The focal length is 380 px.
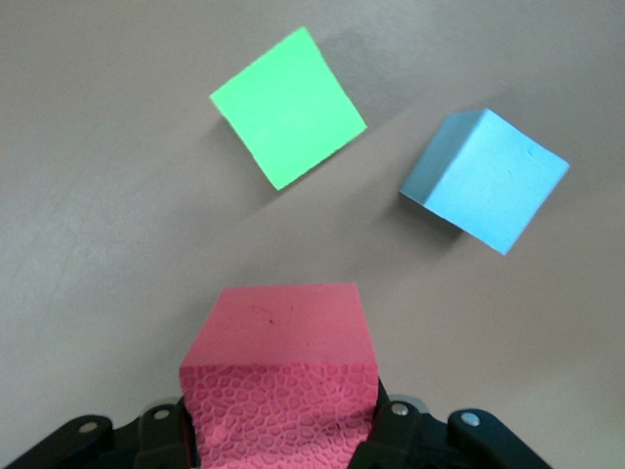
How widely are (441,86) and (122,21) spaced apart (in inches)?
8.26

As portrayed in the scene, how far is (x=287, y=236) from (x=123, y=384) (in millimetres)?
179

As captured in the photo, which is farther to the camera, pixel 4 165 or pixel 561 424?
pixel 561 424

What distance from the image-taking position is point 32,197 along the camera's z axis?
261 millimetres

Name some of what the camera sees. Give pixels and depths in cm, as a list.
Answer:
- red cube [280,371]: 10.6 cm

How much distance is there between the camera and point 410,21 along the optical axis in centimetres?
24.1

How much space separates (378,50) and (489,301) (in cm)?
20.2

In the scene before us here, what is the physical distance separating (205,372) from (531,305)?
277 millimetres

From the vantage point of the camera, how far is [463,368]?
0.307 metres

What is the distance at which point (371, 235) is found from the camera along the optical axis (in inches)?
10.88

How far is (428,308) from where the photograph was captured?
11.52 inches

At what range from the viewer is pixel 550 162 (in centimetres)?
21.4

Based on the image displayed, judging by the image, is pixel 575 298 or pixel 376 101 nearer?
pixel 376 101

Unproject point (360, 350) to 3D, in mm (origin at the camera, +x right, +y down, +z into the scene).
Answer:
(14, 34, 113)

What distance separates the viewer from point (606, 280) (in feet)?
0.958

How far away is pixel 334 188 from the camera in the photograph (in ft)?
0.875

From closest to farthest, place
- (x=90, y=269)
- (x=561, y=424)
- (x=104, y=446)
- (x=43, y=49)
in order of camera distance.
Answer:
(x=104, y=446), (x=43, y=49), (x=90, y=269), (x=561, y=424)

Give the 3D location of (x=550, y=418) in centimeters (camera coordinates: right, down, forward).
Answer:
(20.3, 15.8, 32.3)
